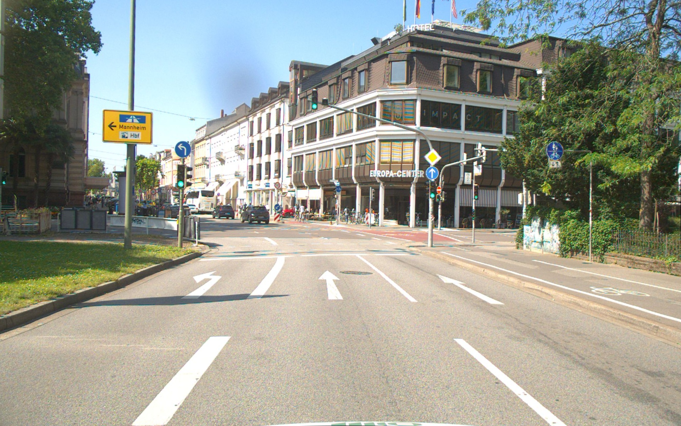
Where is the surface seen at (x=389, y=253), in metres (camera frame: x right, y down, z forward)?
(1.76, 1.66, 22.87)

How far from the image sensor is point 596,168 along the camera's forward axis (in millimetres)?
19531

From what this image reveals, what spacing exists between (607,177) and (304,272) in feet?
39.6

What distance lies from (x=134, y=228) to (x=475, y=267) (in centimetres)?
1762

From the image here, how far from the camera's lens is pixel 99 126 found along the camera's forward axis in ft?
59.4

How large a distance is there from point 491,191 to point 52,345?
4999cm

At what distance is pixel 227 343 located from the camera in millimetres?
6687

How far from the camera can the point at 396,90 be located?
4932cm

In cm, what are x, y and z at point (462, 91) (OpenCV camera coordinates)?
(1040, -1006, 5124)

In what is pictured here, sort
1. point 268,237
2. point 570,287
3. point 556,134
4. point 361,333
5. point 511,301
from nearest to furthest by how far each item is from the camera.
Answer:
point 361,333, point 511,301, point 570,287, point 556,134, point 268,237

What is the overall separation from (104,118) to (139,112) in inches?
42.6

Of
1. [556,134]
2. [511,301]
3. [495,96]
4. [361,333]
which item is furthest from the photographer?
[495,96]

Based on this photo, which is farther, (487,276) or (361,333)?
(487,276)

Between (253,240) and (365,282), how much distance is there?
16.1 metres

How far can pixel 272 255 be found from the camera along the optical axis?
20.7 meters

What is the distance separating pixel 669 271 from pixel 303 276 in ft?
32.1

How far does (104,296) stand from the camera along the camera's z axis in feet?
34.2

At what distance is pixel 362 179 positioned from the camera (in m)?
53.6

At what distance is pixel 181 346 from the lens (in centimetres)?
646

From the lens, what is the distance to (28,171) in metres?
46.1

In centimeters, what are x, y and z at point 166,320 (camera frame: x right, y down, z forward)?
(-253, 149, 809)

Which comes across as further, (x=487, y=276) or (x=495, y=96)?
(x=495, y=96)

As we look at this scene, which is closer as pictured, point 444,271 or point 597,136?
point 444,271
